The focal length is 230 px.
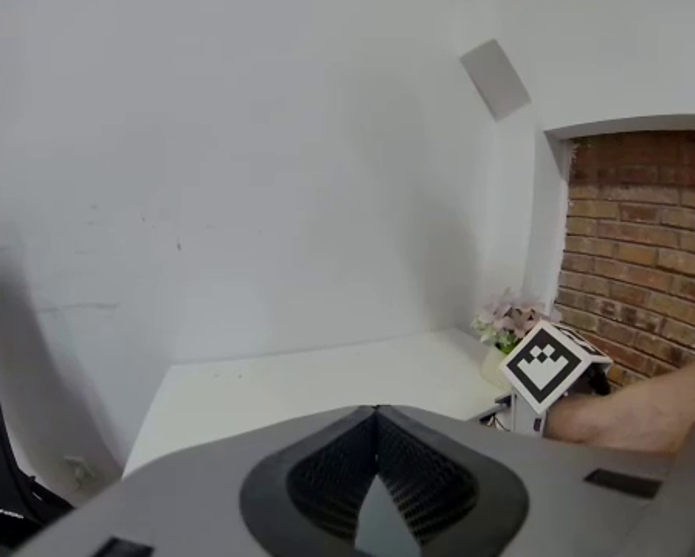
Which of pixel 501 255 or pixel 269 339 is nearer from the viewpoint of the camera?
pixel 269 339

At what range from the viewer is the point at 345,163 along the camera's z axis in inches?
20.77

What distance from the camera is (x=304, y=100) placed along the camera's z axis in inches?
18.43

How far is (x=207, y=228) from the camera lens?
1.523 ft

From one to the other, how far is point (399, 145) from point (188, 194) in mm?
513

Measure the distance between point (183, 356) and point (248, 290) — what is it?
22.7 centimetres

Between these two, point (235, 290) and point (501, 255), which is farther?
point (501, 255)

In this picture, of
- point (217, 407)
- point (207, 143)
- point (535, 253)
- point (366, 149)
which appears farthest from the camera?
point (535, 253)

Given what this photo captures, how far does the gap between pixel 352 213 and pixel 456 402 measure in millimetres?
472

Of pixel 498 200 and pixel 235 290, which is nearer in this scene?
pixel 235 290

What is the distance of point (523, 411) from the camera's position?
6.01 inches

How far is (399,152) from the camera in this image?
0.56 metres

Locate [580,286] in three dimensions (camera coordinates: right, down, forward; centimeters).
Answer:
(76.8, 2.2, 55.7)

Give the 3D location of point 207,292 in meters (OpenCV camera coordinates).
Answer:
(-0.311, 0.030, 0.486)

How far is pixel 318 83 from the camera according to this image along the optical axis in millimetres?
467

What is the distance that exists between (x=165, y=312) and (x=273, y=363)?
0.894 feet

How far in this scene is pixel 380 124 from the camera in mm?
533

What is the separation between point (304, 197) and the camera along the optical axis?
515 mm

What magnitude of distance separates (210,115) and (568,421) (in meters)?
0.72

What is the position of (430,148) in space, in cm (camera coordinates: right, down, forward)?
(22.7, -37.2, 58.6)

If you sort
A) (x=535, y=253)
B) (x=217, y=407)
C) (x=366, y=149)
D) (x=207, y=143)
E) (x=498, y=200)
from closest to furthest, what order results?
(x=217, y=407) → (x=207, y=143) → (x=366, y=149) → (x=535, y=253) → (x=498, y=200)

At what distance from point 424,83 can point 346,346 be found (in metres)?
0.79

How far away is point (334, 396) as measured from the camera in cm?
41.4
